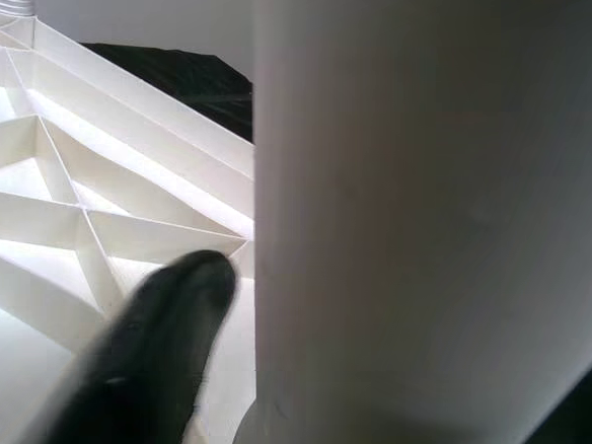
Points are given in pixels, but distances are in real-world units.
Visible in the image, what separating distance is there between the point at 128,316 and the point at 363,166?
47mm

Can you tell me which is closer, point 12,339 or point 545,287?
point 545,287

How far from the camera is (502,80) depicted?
0.05m

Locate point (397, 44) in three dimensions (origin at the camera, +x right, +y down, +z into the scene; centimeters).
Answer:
(1.5, -2.6, 5.9)

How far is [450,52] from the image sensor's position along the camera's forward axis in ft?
0.18

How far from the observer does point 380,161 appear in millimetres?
63

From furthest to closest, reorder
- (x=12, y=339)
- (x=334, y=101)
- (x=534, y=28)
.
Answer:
(x=12, y=339), (x=334, y=101), (x=534, y=28)

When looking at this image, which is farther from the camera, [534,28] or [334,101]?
[334,101]

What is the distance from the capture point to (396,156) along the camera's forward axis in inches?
2.41

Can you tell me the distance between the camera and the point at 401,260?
63mm

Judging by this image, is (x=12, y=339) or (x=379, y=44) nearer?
(x=379, y=44)

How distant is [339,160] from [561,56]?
0.03m

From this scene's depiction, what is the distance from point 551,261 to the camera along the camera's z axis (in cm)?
5.9

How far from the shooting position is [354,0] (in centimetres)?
6.6

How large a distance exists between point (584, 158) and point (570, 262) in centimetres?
1.6

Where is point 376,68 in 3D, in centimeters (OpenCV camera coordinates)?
(1.2, -2.4, 6.2)

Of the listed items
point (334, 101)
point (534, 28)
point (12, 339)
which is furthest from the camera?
point (12, 339)

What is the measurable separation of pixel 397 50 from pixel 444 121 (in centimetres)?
1.3

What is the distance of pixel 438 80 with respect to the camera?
56mm

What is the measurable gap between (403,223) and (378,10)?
0.03m

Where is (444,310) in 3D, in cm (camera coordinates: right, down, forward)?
(2.3, 1.4, 6.2)

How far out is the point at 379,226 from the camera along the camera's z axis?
0.07 m
